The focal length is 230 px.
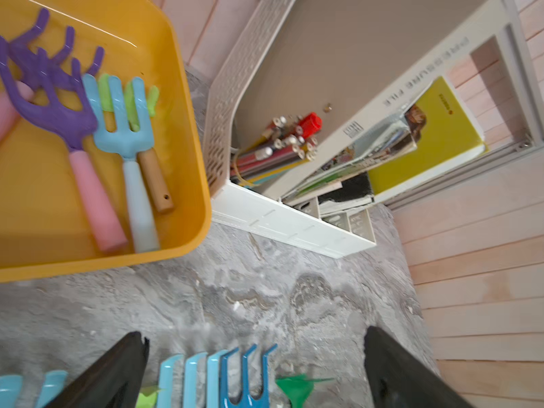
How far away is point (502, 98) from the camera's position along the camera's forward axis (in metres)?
0.551

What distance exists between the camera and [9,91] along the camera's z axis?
200mm

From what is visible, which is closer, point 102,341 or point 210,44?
point 102,341

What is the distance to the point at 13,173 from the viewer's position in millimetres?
197

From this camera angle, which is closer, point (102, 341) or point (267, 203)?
point (102, 341)

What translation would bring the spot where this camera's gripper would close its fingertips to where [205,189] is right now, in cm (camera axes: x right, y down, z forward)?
(-6.7, -6.7, 15.4)

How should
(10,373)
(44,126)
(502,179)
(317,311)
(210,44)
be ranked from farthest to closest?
1. (502,179)
2. (210,44)
3. (317,311)
4. (44,126)
5. (10,373)

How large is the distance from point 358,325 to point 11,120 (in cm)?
56.7

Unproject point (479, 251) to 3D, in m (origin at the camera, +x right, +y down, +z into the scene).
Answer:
(0.539, 0.116, 0.641)

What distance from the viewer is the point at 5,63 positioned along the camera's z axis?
0.204 meters

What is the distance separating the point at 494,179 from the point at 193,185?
792 millimetres

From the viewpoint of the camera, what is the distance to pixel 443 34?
0.155 m

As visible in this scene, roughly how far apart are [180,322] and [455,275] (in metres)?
0.734

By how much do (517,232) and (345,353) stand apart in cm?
53.7

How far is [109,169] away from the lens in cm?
25.7

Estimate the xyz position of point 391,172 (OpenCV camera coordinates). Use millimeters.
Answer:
(188, -46, 383)

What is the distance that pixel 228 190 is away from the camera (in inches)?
10.35

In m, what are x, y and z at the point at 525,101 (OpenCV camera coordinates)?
(0.508, -0.194, 0.510)

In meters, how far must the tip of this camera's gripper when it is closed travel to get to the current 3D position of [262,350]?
0.241

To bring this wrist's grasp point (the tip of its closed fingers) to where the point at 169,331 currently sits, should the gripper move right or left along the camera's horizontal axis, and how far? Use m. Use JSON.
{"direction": "left", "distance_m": 0.103}

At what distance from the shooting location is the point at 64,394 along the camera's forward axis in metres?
0.057

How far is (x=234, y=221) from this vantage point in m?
0.325

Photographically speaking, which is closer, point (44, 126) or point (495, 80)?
point (44, 126)

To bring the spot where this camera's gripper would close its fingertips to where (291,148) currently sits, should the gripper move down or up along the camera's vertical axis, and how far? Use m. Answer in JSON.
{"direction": "up", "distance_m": 0.093}

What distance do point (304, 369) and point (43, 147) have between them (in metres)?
0.414

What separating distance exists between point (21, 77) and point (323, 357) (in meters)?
0.516

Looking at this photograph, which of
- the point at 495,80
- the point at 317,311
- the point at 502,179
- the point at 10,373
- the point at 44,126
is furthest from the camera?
the point at 502,179
